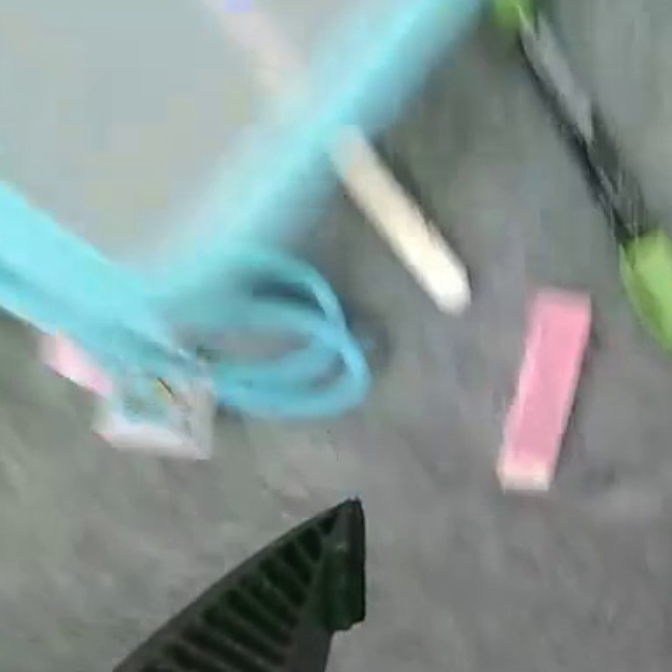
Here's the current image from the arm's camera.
If I want a cropped picture showing the green-capped marker at (614, 202) without the white stick at (395, 221), should I cut from the right or left side? Left.
Which object has less sideways clearance from the picture's right border, the small tag at (150, 414) or the green-capped marker at (614, 202)? The green-capped marker.
Using clock directions with 12 straight ahead, is the small tag at (150, 414) nearer 9 o'clock or 3 o'clock for someone in front of the camera facing it? 3 o'clock.
Does the right half of the photo contain less or more of the pink eraser at (544, 388) than the left half? More.
